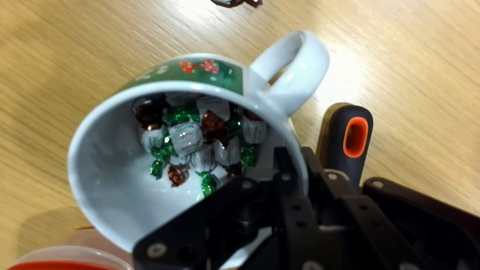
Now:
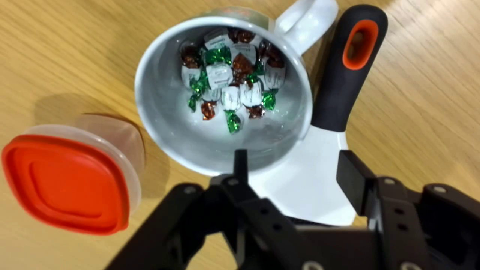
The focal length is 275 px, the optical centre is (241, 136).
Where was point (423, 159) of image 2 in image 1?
hidden
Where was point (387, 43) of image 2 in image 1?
[373, 133]
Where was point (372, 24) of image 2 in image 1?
[362, 120]
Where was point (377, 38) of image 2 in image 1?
[368, 132]
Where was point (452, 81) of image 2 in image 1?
[430, 159]
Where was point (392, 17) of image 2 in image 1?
[372, 113]
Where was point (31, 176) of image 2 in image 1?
out of view
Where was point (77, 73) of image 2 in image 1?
hidden
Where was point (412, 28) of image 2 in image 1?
[389, 120]
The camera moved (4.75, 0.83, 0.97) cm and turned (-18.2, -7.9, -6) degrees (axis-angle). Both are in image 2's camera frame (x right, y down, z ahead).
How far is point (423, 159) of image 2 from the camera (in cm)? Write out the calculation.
In image 1: hidden, so can't triangulate
Depth by eye ≈ 28.2 cm
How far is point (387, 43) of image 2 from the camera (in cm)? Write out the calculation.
In image 1: (373, 133)
Lens distortion: small
Without the rotation = (373, 133) rotated by (18.2, 7.9, 6) degrees = (436, 57)
Disparity in x = 436 − 387 = 49 px
Pixels from centre = 436 − 241 = 195 px
Depth = (focal length × move right − pixels from centre × move ahead) ÷ disparity = (275 × 4.75 − 195 × 0.97) ÷ 49 = (1306.25 − 189.15) ÷ 49 = 1117.1 ÷ 49 = 22.8 cm
